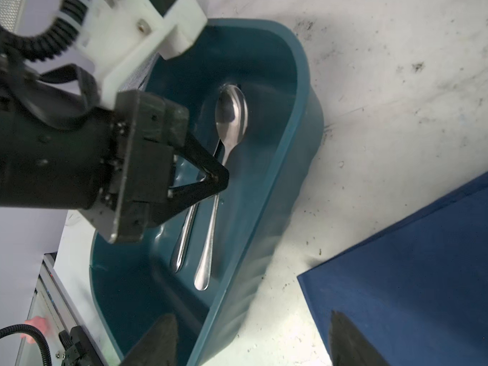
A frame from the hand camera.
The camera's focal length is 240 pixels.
The approach-axis offset between the TCP and the spoon @ [230, 108] is 14.4 centimetres.
Laterally, the spoon @ [230, 108] lies away from the gripper tips by 1.3 centimetres to the left.
